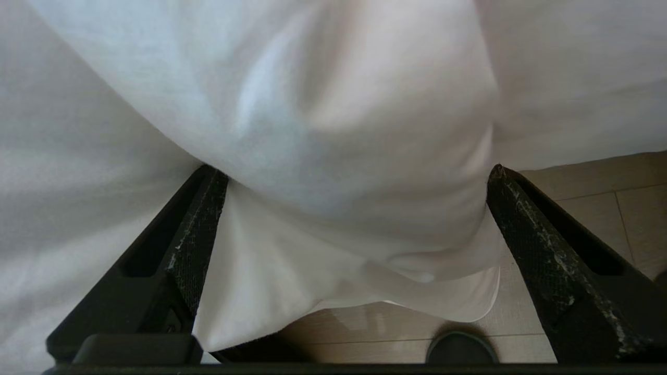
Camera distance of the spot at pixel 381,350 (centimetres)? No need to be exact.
65
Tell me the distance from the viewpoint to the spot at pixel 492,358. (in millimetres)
578
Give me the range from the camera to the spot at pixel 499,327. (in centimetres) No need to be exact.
58
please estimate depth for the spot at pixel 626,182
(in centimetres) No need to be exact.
52
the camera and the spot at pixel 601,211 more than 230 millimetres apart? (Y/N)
Y
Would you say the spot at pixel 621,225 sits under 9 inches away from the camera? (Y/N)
N
